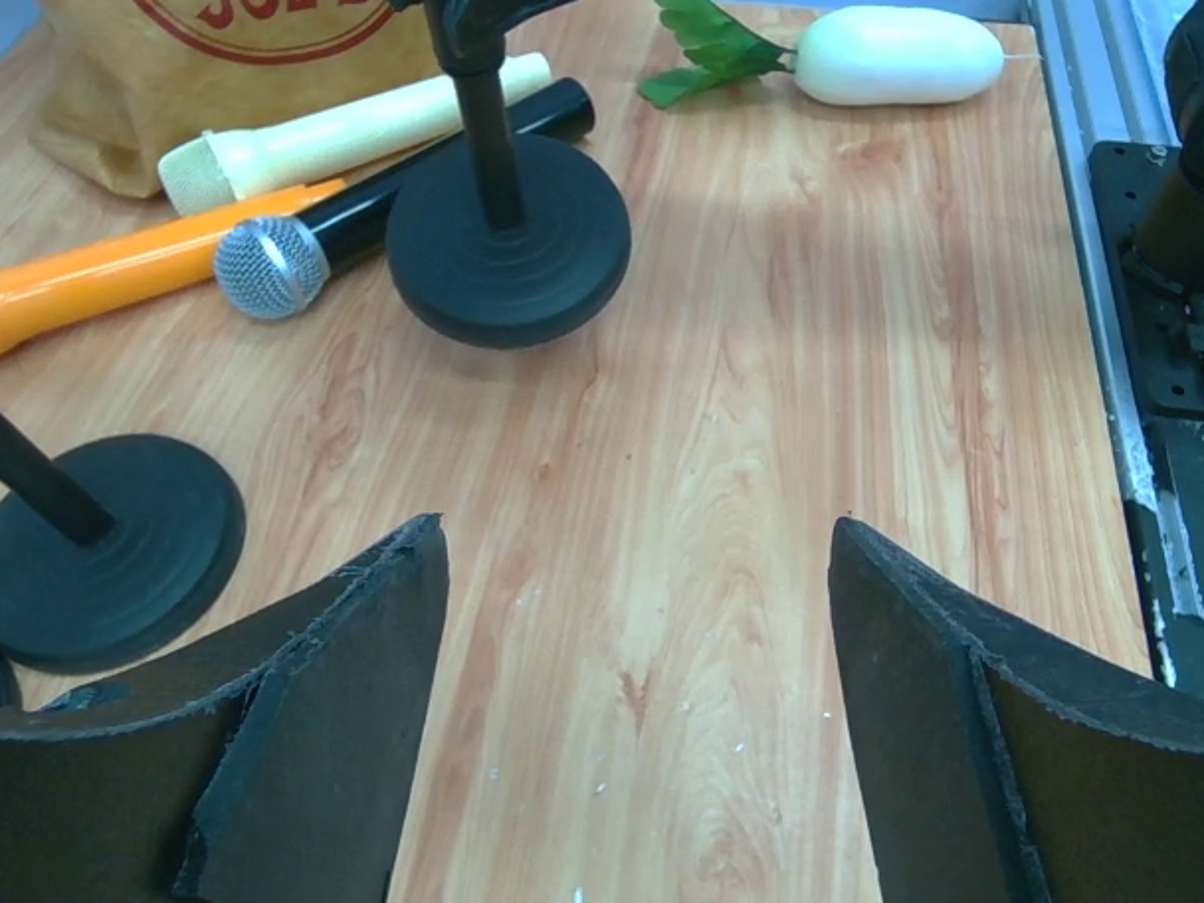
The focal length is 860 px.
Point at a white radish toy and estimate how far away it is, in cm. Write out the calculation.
Position in the image: (878, 52)
Endpoints: (677, 37), (1000, 71)
Span in pixels = sqrt((1000 - 677)**2 + (71 - 37)**2) = 325 px
Physical span ~ 20.2 cm
Distance = focal length * physical span / span in pixels = 860 * 20.2 / 325 = 53.5 cm
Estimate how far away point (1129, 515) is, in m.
0.380
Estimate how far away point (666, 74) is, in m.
0.559
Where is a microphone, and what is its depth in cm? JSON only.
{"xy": [282, 254], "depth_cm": 41.1}
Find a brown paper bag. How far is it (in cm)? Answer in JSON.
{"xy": [206, 40], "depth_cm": 44.2}
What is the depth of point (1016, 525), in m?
0.376
